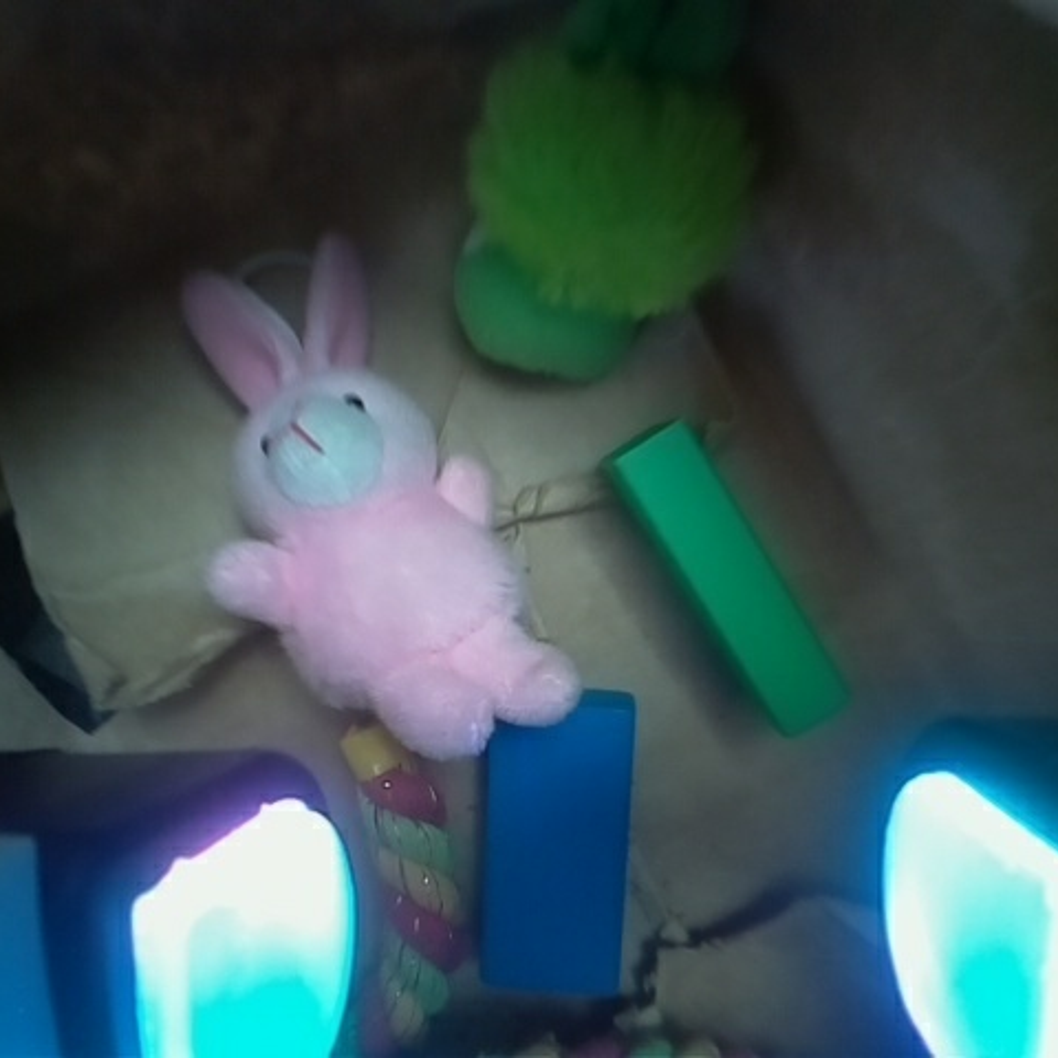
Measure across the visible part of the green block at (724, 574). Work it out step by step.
Real span: about 6.4 cm
Edges: (643, 440), (814, 723)
Span in pixels = sqrt((814 - 643)^2 + (723 - 440)^2) = 331 px
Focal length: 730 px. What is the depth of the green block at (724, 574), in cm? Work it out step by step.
Distance = focal length * real span / span in pixels = 730 * 6.4 / 331 = 14.1 cm
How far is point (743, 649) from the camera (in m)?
0.138
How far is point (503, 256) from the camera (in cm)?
13.2
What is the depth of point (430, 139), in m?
0.170
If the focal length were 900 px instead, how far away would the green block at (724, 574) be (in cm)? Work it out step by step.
Distance = focal length * real span / span in pixels = 900 * 6.4 / 331 = 17.4 cm
